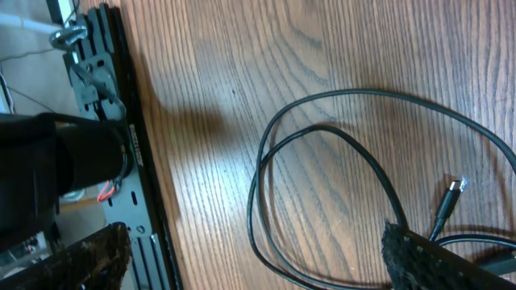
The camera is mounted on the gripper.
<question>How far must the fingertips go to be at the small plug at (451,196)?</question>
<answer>Around 16.7 centimetres.</answer>
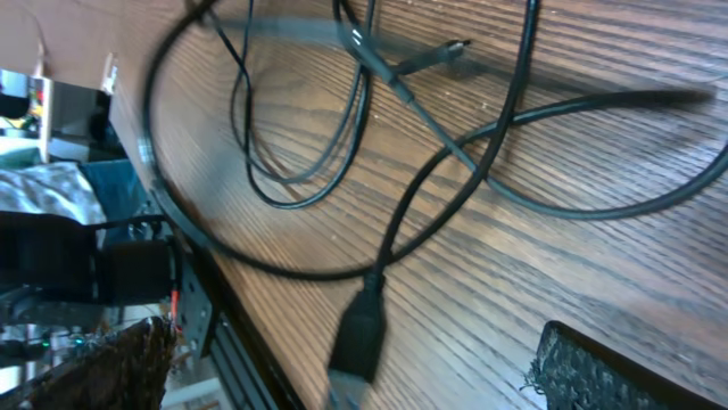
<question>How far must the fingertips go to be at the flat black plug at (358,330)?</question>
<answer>Around 14.0 centimetres.</answer>
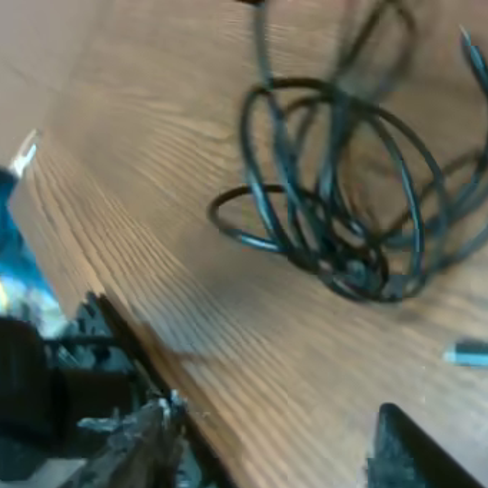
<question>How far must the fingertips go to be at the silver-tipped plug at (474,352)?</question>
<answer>Around 17.0 centimetres.</answer>
